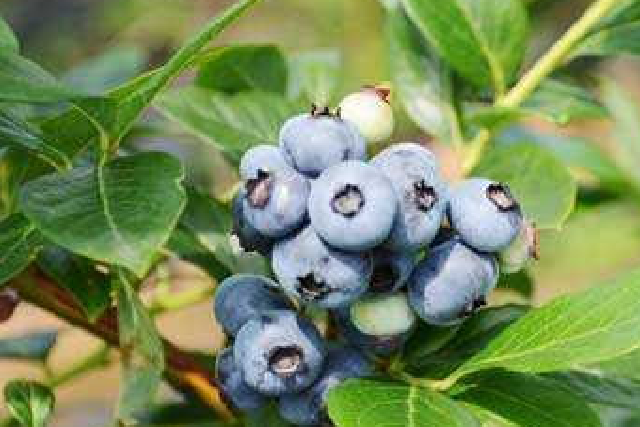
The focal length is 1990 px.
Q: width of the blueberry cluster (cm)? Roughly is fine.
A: 5 centimeters
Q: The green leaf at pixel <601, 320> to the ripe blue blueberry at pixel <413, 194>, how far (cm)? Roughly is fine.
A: 4 centimeters
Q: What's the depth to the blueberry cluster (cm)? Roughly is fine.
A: 31 centimeters
